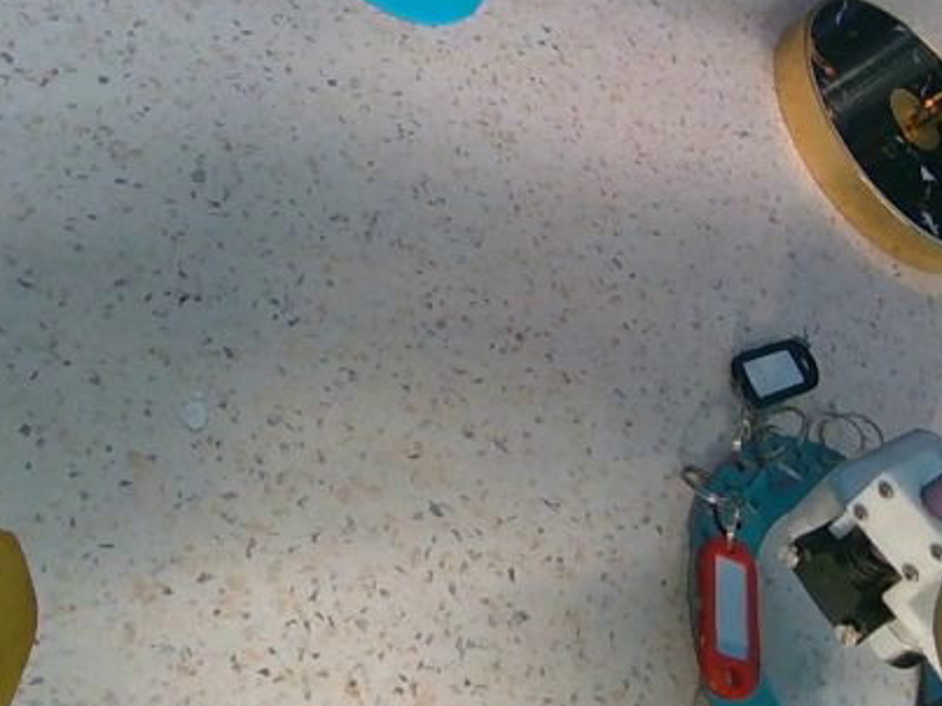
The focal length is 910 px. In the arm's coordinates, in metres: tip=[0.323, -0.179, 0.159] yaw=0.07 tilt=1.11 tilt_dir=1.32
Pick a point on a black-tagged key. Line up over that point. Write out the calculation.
Black-tagged key: at (774, 372)
Where the gripper would land: (140, 698)
Offset right in the picture ~ 0.216 m
Offset up in the picture ~ 0.125 m
Picture right, in the arm's axes = (cos(yaw), sin(yaw)) = (cos(0.07), sin(0.07)) = (0.998, 0.070)
Picture up, in the arm's axes = (-sin(yaw), cos(yaw)) = (-0.070, 0.998)
Move = offset right * picture right + offset up * picture up = 0.216 * (0.998, 0.070) + 0.125 * (-0.070, 0.998) = (0.207, 0.140) m
New position = tip + move = (0.323, -0.179) + (0.207, 0.140) = (0.530, -0.039) m
Length of the move = sqrt(0.207**2 + 0.140**2) = 0.250 m
Lined up already (within 0.02 m)? 0.250 >= 0.02, so no
